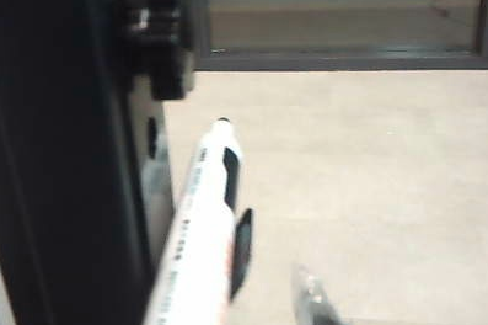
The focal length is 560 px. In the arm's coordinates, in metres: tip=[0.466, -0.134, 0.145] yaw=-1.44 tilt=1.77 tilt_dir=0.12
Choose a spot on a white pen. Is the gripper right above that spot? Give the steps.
White pen: pixel (198, 260)
Going straight down, the gripper lands at: (146, 317)
Error right in the image ≈ 0.009 m
Error up in the image ≈ 0.014 m
Image right, in the arm's axes = (cos(yaw), sin(yaw)) = (cos(-1.44), sin(-1.44)) = (0.130, -0.991)
Image up, in the arm's axes = (-sin(yaw), cos(yaw)) = (0.991, 0.130)
Move = error right × image right + error up × image up = 0.009 × (0.130, -0.991) + 0.014 × (0.991, 0.130) = (0.015, -0.007) m
New position = tip + move = (0.466, -0.134) + (0.015, -0.007) = (0.481, -0.141) m
Length of the move = √(0.015² + (-0.007)²) = 0.017 m
Lined up (within 0.02 m)? 0.017 < 0.02, so yes
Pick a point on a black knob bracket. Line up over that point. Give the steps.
Black knob bracket: pixel (160, 37)
Going straight down, the gripper lands at: (146, 317)
Error right in the image ≈ 0.005 m
Error up in the image ≈ 0.015 m
Image right, in the arm's axes = (cos(yaw), sin(yaw)) = (cos(-1.44), sin(-1.44)) = (0.130, -0.991)
Image up, in the arm's axes = (-sin(yaw), cos(yaw)) = (0.991, 0.130)
Move = error right × image right + error up × image up = 0.005 × (0.130, -0.991) + 0.015 × (0.991, 0.130) = (0.016, -0.003) m
New position = tip + move = (0.466, -0.134) + (0.016, -0.003) = (0.482, -0.137) m
Length of the move = √(0.016² + (-0.003)²) = 0.016 m
Lined up to begin with (within 0.02 m)? 0.016 < 0.02, so yes
